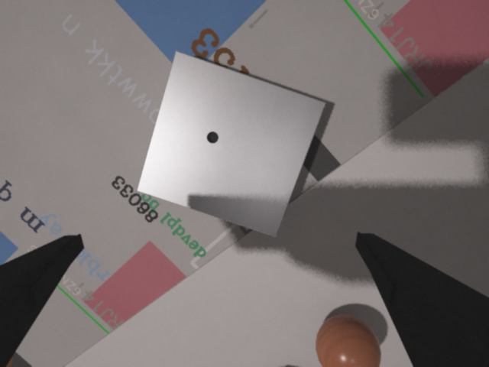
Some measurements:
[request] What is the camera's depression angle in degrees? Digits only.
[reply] 80
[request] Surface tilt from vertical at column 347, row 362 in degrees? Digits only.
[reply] 67
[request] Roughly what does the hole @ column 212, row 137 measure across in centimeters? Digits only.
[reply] 0.7
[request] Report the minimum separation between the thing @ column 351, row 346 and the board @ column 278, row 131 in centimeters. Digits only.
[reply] 6.7
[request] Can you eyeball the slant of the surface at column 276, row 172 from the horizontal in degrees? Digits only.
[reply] 0
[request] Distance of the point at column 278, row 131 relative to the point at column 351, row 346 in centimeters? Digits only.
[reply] 13.3
